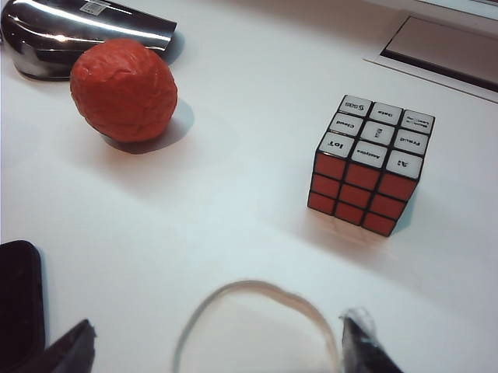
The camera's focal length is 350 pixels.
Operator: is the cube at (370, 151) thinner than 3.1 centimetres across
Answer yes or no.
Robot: no
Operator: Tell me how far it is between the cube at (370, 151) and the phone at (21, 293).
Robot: 21.5 centimetres
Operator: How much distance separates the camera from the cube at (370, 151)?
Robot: 20.2 centimetres
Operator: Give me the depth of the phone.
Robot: 20.3 centimetres
